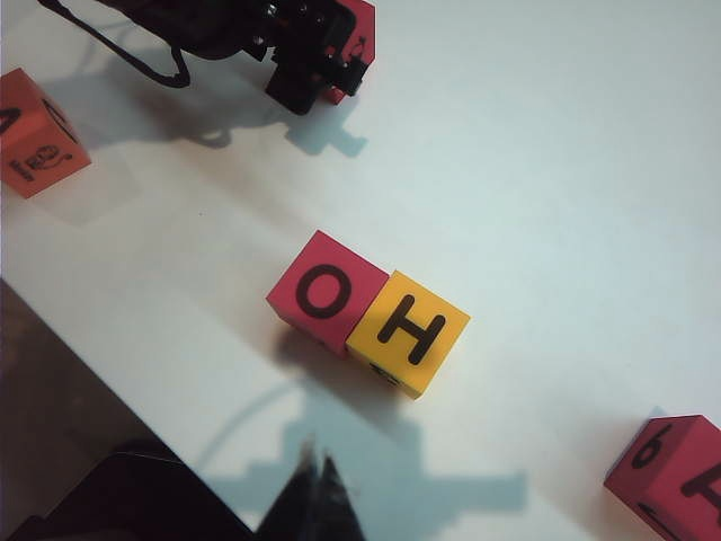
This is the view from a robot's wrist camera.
**Question:** If a scanner swept across the photo starting from its right edge, which would it reach first, the yellow block located at <409, 329> or the orange cube located at <41, 149>?
**Answer:** the yellow block

**Question:** In a y-up frame laid over the photo, is the y component of the offset vector from the yellow block located at <409, 329> toward the orange cube located at <41, 149> positive or negative?
**Answer:** positive

**Question:** A point one quarter of the way from the yellow block located at <409, 329> toward the orange cube located at <41, 149> lies on which side of the yellow block located at <409, 329>, right or left?
**Answer:** left

**Question:** When a scanner sweeps this picture from top to bottom, does it reach the yellow block located at <409, 329> later than the orange cube located at <41, 149>?
**Answer:** yes

